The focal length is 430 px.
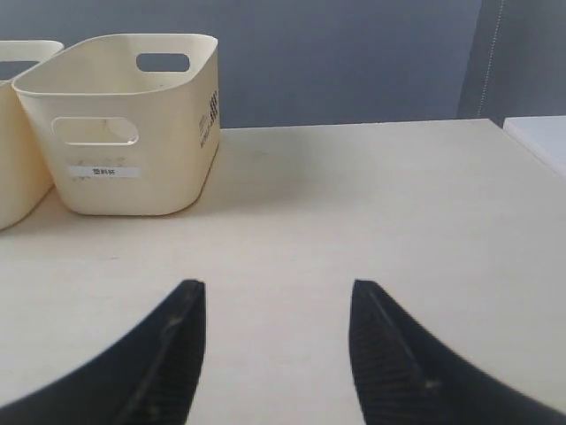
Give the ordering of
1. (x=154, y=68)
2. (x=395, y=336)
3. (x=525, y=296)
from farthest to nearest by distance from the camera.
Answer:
(x=154, y=68), (x=525, y=296), (x=395, y=336)

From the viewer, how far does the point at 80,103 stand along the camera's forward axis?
39.3cm

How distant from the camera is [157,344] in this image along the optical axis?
0.271 feet

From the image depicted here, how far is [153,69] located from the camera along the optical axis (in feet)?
3.004

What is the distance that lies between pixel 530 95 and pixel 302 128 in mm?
465

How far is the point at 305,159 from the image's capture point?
0.588 metres

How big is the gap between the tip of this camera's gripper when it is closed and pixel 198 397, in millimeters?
211

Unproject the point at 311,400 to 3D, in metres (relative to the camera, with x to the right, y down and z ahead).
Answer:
(0.020, 0.137, 0.291)

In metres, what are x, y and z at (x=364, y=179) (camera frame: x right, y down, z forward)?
(0.103, -0.018, 0.540)

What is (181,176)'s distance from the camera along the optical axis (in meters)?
0.461

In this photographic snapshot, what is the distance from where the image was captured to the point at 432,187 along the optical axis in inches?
20.50

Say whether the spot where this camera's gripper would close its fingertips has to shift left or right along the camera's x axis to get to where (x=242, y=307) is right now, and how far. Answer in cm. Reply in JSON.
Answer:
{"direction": "left", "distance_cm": 3.2}

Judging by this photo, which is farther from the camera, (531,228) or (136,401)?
(531,228)

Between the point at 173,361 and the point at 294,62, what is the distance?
0.901 metres

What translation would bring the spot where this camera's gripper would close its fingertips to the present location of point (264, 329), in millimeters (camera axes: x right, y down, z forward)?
(-12, 74, 222)

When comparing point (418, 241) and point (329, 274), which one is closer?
point (329, 274)

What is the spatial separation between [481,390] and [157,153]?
0.398 metres

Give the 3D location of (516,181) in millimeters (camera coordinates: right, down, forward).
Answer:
(282, -15, 528)

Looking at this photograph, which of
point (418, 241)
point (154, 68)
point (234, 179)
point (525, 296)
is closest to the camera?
point (525, 296)

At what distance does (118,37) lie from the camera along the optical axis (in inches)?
23.18

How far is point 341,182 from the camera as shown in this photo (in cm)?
53.5

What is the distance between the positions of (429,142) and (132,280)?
0.444 m

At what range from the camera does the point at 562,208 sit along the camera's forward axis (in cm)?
47.7

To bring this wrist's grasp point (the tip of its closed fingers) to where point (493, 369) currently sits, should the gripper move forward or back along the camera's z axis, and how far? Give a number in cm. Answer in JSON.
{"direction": "forward", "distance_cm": 19.0}

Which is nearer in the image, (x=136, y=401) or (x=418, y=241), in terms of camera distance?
(x=136, y=401)

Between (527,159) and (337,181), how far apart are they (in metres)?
0.256

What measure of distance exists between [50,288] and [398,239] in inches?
12.80
